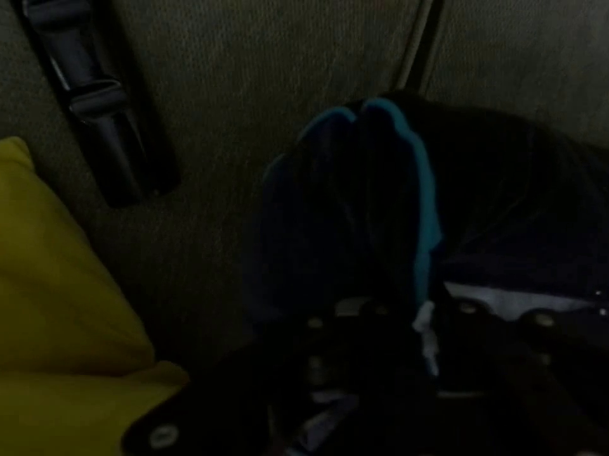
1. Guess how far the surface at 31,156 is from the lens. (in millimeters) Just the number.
277
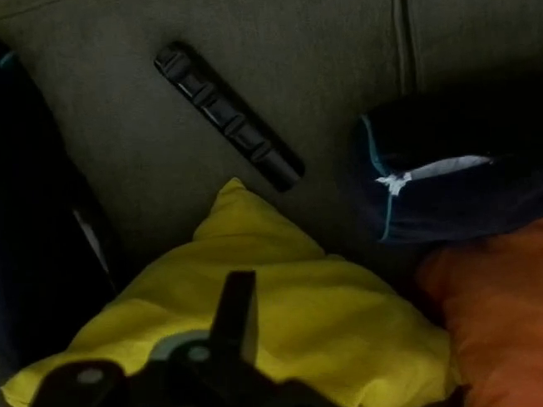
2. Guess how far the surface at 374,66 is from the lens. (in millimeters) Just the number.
734
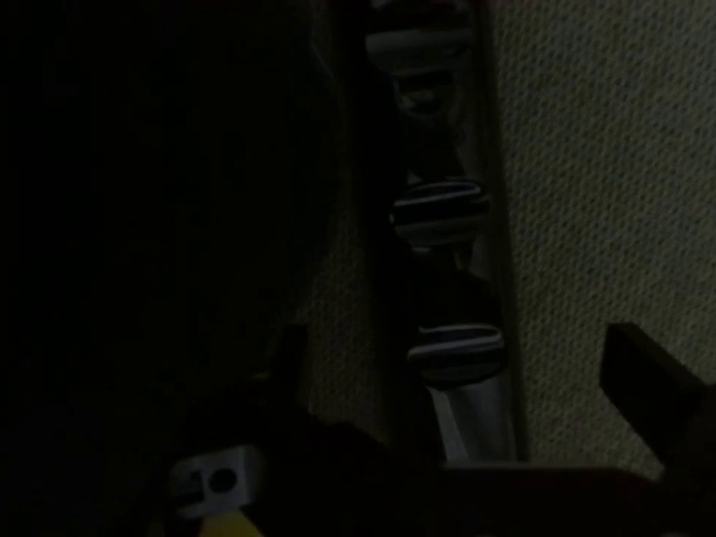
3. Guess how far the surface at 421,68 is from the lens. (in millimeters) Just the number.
151
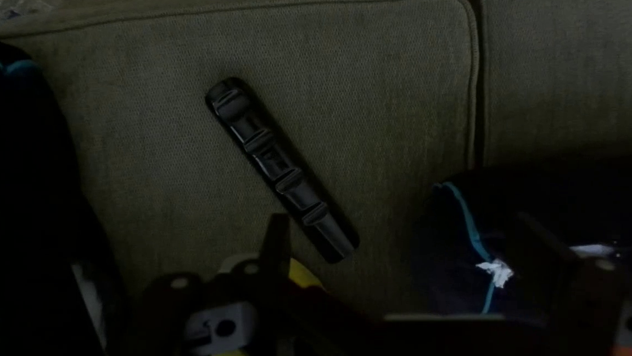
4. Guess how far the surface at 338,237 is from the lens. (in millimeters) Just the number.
428
